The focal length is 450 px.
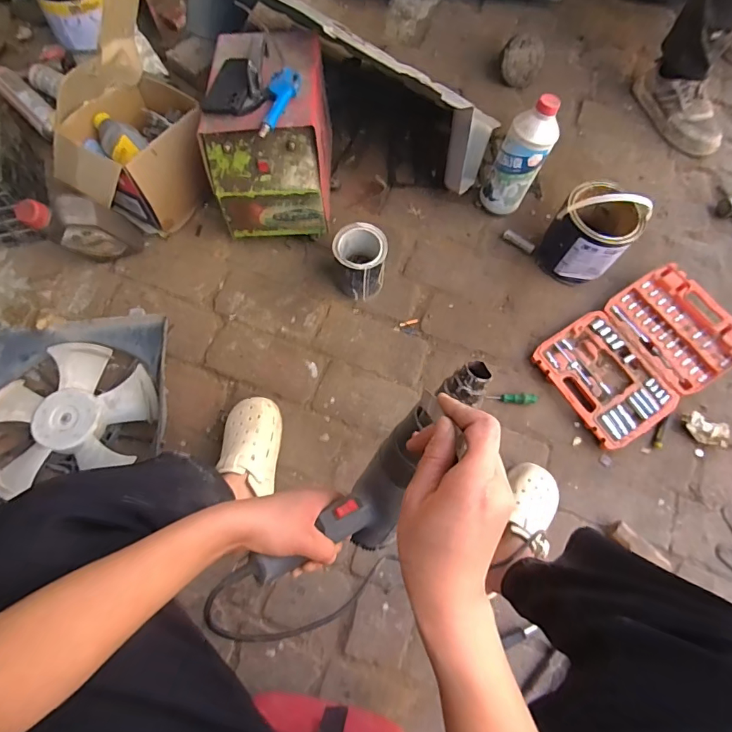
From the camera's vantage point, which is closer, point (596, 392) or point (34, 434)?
point (34, 434)

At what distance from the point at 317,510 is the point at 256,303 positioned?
2.054 ft

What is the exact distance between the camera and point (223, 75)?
33.25 inches

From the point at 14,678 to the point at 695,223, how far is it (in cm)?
140.5

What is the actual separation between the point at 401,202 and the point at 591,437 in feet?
2.189

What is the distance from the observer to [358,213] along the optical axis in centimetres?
105.1

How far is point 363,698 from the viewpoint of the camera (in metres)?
0.727

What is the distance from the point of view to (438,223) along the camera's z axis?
3.466 ft

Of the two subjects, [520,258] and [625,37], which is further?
[625,37]

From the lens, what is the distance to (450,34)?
50.71 inches

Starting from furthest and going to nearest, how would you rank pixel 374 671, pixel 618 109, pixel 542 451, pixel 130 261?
pixel 618 109, pixel 130 261, pixel 542 451, pixel 374 671

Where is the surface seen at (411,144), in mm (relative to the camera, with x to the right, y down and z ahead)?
(115, -563, 1144)

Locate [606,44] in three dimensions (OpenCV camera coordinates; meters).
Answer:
(0.678, -0.907, 1.272)

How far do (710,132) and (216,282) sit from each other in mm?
1249

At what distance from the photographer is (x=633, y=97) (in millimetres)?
1194

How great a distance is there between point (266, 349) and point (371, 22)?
3.504 feet

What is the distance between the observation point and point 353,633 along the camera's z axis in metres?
0.766

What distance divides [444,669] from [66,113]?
111.4 cm

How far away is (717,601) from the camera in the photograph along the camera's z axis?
44.7 cm

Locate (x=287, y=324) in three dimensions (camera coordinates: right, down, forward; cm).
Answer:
(-16.7, -8.8, 96.0)

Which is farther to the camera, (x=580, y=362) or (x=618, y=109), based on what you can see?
(x=618, y=109)

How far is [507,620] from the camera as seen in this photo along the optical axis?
30.25 inches

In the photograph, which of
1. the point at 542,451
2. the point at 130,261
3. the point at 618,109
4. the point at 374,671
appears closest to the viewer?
the point at 374,671
